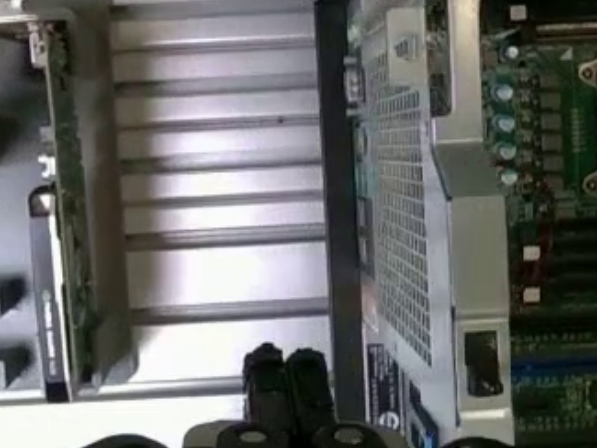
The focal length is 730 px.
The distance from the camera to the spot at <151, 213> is 14.7 inches.
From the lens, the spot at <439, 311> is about 9.2 inches away.
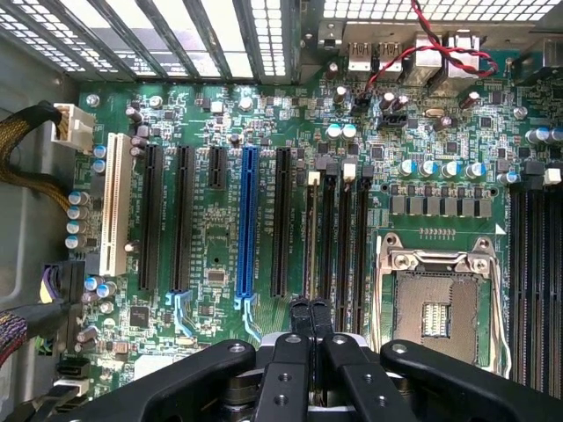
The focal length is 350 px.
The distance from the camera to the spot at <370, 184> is 7.8 inches.
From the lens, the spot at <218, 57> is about 7.5 inches away.
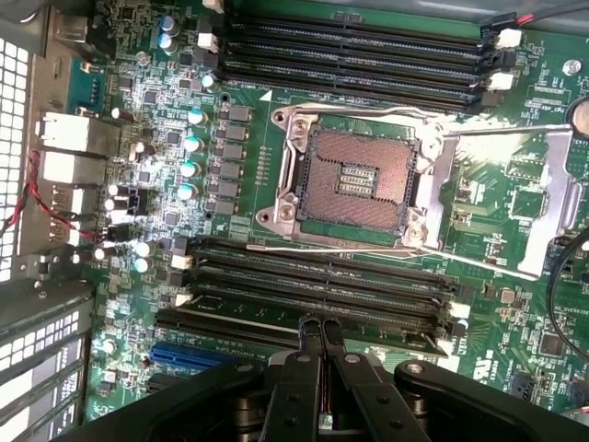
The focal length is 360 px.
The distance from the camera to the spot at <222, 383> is 3.6 inches.
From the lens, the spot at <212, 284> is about 8.0 inches away.
